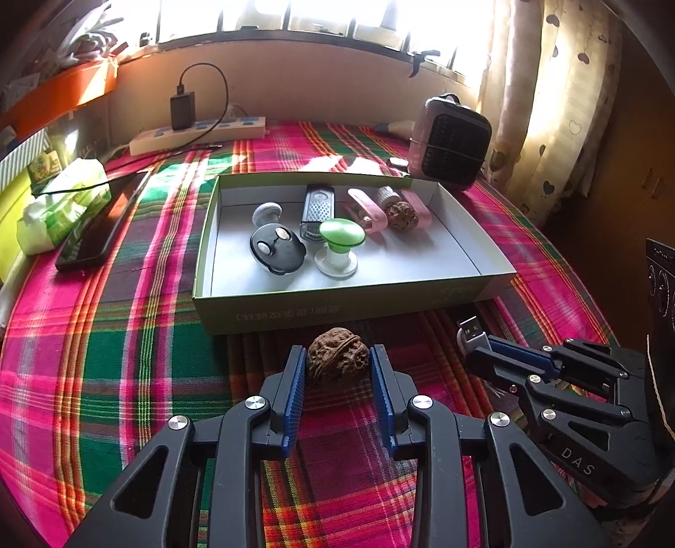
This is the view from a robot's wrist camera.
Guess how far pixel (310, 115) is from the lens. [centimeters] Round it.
Approximately 48 centimeters
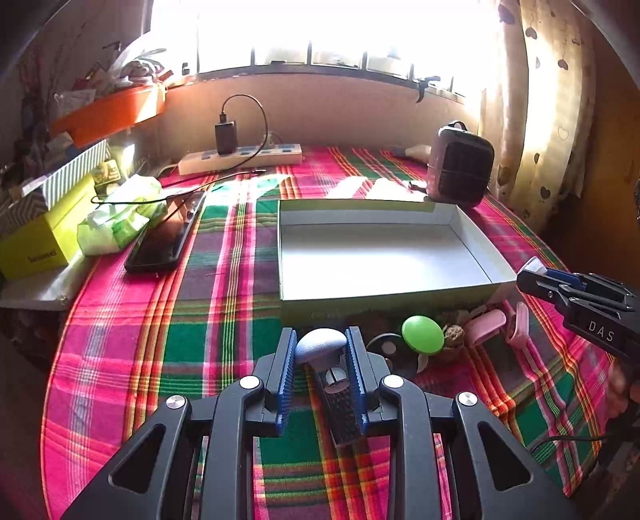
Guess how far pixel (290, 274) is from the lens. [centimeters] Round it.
Approximately 23 centimeters
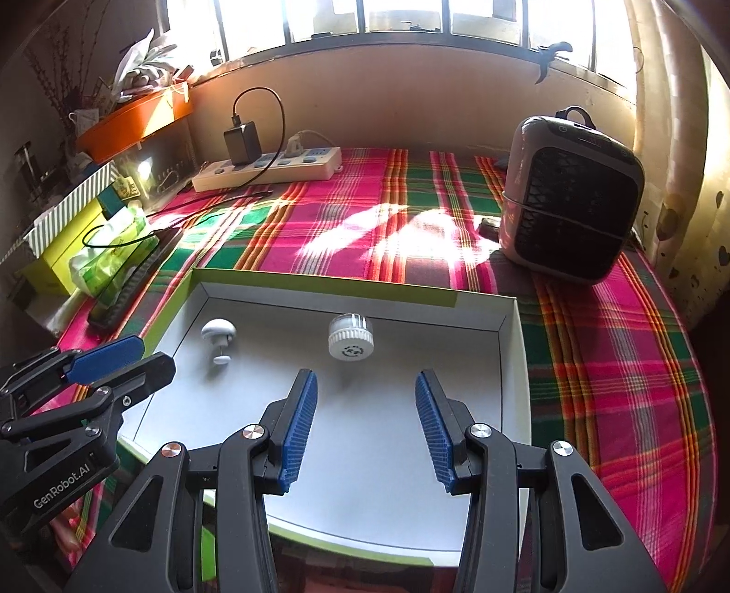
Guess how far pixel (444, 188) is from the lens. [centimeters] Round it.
Approximately 33 centimeters
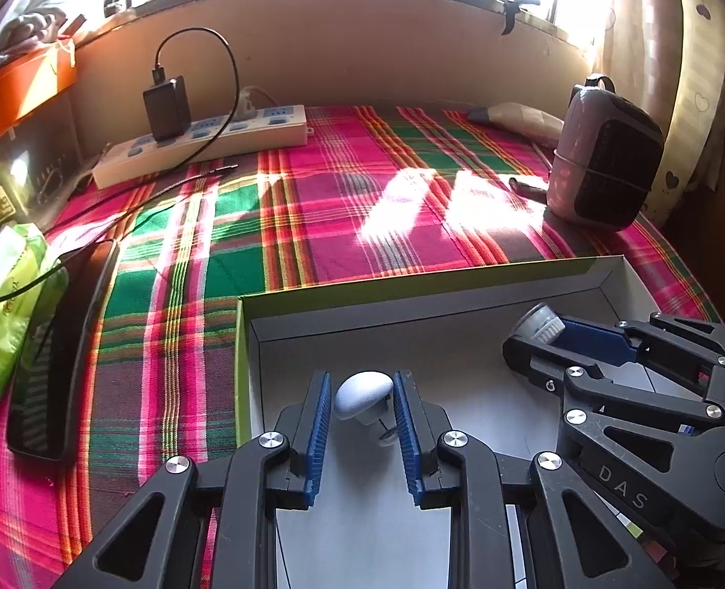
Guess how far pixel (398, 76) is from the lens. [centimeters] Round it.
Approximately 37 centimeters
